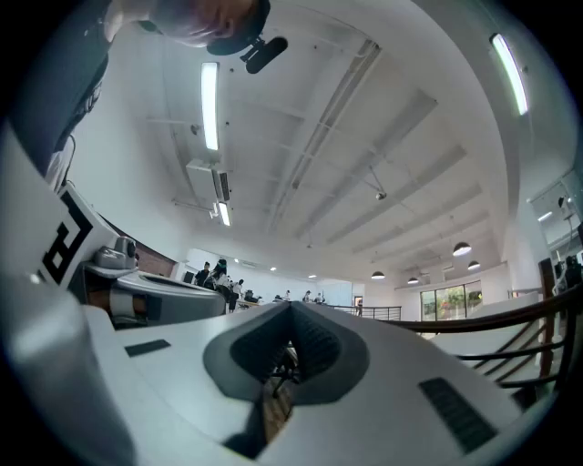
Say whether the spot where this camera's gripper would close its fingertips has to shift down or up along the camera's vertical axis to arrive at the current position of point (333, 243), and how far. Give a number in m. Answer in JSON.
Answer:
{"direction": "down", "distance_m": 0.289}

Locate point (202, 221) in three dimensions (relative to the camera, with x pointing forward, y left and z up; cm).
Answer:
(512.1, 375.8, 59.3)

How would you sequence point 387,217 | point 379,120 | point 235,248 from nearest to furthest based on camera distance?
1. point 379,120
2. point 387,217
3. point 235,248

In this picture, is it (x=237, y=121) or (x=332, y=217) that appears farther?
(x=332, y=217)

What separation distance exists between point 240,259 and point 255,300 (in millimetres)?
1768

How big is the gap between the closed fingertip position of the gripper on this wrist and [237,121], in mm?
2943

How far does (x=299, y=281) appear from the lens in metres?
6.33

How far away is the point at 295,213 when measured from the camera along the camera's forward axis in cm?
449.8

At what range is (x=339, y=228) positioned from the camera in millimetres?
5166

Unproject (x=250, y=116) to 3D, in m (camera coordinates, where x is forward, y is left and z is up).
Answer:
(1.879, 0.723, 2.044)

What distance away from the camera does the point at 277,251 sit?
574.0 centimetres

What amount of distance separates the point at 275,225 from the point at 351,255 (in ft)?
13.69

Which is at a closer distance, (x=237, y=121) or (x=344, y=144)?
(x=237, y=121)

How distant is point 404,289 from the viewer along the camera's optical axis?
6082 mm

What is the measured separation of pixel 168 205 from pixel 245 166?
2.67 meters

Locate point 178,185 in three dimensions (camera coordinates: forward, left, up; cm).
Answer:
(316.4, 327.5, 145.7)

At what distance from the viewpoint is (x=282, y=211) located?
158.37 inches

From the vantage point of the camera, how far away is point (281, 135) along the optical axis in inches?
86.03

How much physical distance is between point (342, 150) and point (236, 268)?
18.909ft

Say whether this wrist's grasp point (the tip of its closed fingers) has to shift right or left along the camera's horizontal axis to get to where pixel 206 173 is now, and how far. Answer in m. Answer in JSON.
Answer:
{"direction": "left", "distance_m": 1.610}

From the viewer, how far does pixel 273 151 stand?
98.22 inches

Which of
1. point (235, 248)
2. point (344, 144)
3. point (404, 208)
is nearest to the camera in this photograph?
point (344, 144)

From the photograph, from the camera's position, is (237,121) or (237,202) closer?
(237,121)

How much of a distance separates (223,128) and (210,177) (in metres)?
0.96

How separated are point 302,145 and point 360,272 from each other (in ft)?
21.07

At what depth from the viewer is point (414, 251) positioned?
5122 millimetres

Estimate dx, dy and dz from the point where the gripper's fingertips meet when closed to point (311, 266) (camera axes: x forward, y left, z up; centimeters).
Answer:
(592.0, -84.6, -130.4)
